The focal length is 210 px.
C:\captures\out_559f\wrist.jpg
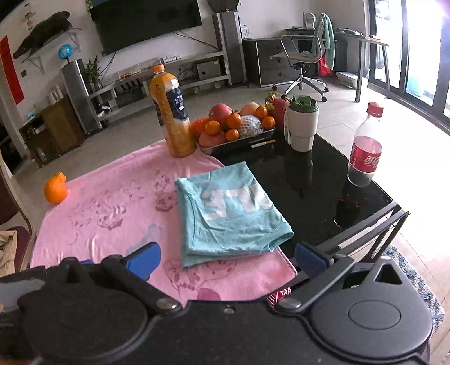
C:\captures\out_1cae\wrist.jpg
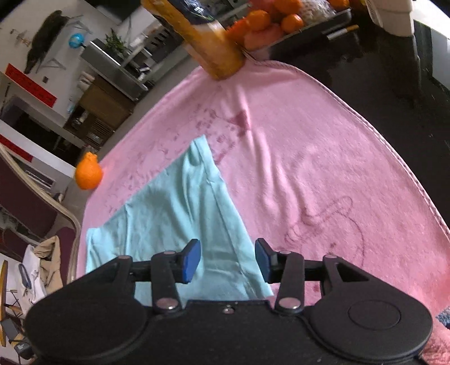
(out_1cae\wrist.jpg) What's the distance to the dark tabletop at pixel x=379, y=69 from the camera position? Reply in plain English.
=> Close to 190 millimeters.
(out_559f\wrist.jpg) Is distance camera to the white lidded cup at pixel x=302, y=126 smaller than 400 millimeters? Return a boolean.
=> False
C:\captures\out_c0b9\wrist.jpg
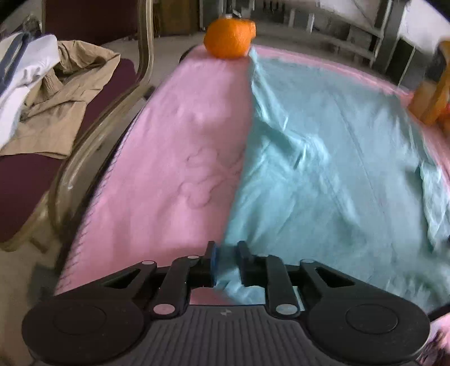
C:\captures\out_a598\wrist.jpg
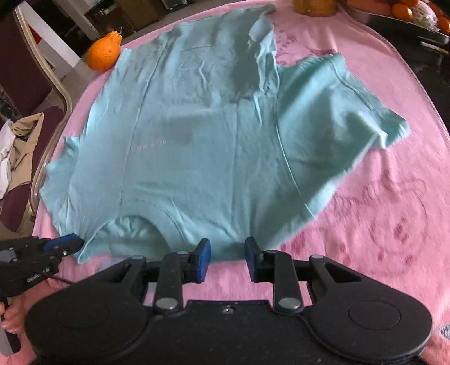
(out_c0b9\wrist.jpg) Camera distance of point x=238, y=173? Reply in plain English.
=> Around 203 millimeters.
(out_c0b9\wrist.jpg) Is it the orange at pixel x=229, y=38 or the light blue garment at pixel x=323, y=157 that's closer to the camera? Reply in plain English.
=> The light blue garment, I think.
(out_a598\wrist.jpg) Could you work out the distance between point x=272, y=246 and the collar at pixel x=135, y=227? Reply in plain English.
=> About 139 millimeters.
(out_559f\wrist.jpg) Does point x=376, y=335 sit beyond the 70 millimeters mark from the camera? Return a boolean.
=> False
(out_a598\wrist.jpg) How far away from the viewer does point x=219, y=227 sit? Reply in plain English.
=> Depth: 172 millimeters.
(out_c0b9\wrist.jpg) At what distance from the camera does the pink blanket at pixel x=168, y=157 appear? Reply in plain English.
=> Depth: 211 millimeters.
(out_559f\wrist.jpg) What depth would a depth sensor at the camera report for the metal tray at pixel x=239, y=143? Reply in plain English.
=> Maybe 589 millimeters.
